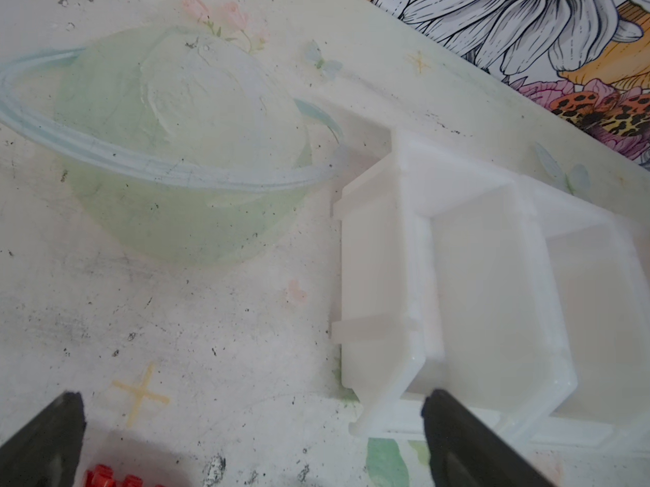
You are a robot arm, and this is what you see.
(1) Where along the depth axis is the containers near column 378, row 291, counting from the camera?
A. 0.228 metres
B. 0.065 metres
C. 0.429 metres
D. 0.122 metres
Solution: A
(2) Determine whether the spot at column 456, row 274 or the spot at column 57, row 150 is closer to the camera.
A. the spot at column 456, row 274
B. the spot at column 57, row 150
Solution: B
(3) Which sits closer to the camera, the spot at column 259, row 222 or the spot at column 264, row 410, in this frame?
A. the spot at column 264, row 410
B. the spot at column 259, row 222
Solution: A
